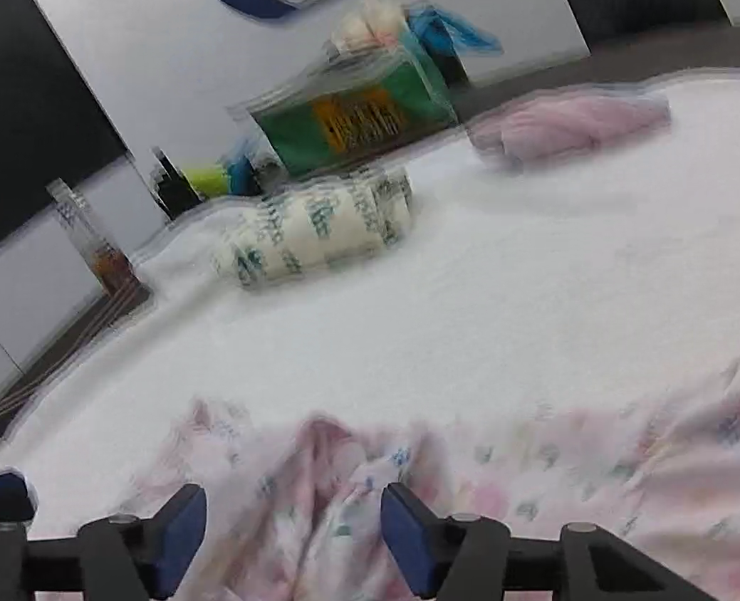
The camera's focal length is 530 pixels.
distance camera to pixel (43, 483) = 33.6 centimetres
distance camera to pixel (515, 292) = 29.1 centimetres
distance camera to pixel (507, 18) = 218.4 centimetres
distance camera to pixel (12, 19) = 190.0 centimetres
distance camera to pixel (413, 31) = 71.9 centimetres
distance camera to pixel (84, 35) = 230.1 centimetres
